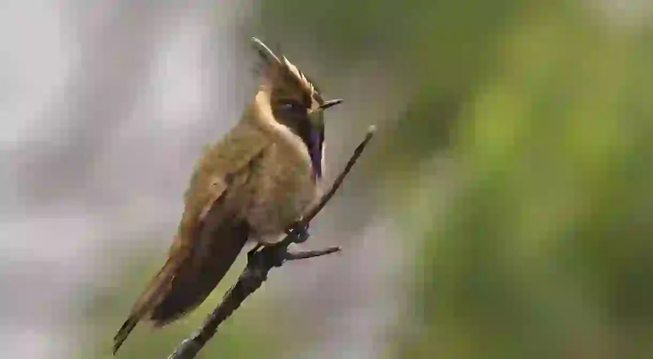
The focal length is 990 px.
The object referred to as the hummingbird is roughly 0.103 metres long.
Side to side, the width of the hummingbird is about 0.040 metres.
